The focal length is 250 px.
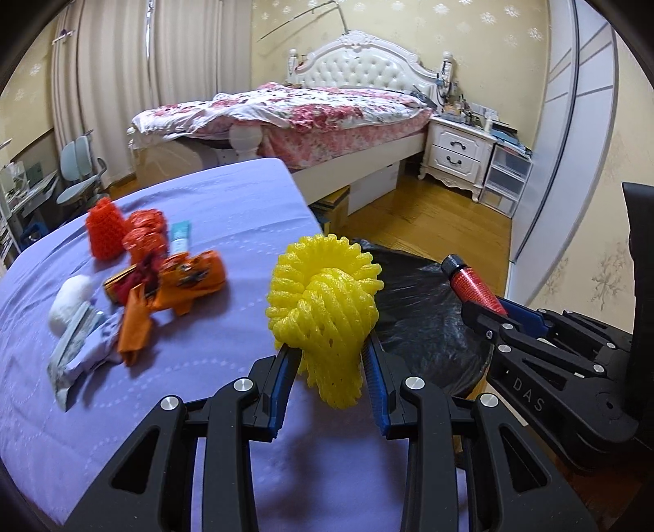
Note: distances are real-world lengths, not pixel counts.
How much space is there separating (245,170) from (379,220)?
1099mm

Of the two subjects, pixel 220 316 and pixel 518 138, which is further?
pixel 518 138

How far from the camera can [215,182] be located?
342mm

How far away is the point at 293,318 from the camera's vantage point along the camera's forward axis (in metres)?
0.094

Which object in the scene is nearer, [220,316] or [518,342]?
[518,342]

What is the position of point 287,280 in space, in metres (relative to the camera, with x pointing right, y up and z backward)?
(-0.017, -0.002, -0.104)

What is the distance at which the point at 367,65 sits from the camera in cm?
177.6

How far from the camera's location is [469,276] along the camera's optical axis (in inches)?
6.54

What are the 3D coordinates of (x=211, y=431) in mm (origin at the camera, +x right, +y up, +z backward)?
(-31, -42, -52)

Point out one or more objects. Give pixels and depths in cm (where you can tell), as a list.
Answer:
- red bottle [474, 287]: 15.9 cm
- trash bag [424, 320]: 39.8 cm
- white wad [70, 298]
- red foam net [105, 228]
- purple table [229, 213]: 27.1 cm
- yellow foam fruit net [322, 302]

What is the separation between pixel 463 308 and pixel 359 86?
8.533 feet

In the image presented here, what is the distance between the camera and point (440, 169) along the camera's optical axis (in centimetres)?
170.4

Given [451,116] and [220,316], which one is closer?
[220,316]

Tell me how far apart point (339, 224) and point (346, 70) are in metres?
1.960

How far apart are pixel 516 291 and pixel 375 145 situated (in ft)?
3.246

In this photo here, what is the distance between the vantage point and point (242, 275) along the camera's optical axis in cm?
19.9

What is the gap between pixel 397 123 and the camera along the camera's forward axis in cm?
120.4

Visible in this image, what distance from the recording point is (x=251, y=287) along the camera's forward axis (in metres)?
0.190
